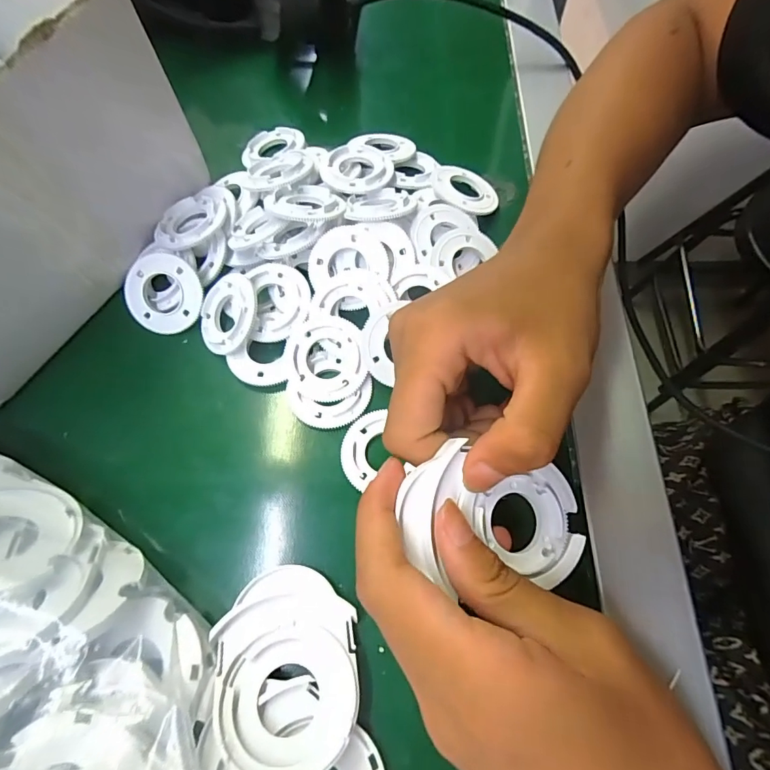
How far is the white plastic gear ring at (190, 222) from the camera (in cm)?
25.4
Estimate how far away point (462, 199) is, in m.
0.271
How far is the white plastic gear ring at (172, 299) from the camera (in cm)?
24.4
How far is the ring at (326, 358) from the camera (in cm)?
23.0
